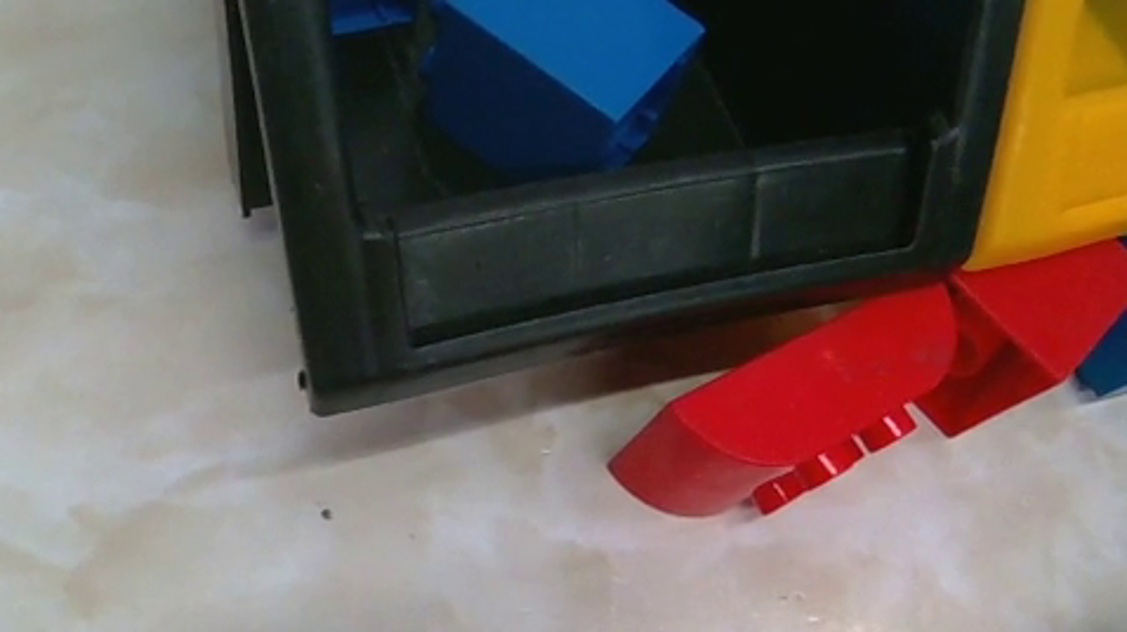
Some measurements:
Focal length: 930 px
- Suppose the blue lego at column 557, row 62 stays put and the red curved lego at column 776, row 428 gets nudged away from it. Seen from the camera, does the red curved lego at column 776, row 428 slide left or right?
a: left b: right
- b: right
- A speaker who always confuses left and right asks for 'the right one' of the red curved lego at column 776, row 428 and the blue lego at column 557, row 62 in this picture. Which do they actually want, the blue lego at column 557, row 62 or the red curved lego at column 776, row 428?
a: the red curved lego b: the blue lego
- b: the blue lego
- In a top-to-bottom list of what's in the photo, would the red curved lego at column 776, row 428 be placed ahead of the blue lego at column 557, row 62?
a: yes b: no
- b: no
